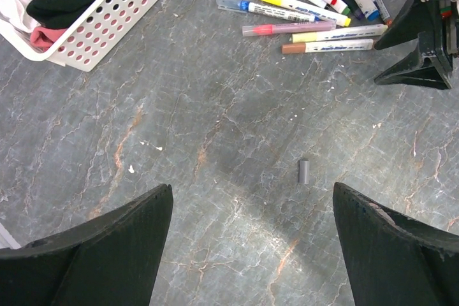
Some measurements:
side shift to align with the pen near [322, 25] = Right: 8.9 centimetres.
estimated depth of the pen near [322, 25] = 34.4 centimetres.
